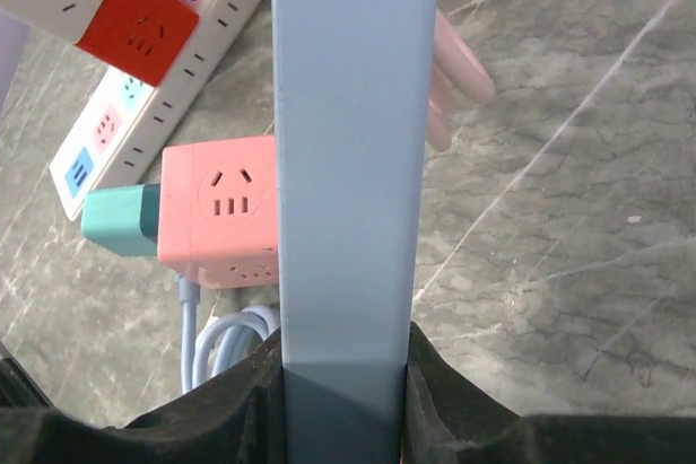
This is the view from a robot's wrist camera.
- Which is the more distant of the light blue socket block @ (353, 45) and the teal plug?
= teal plug
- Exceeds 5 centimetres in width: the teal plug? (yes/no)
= no
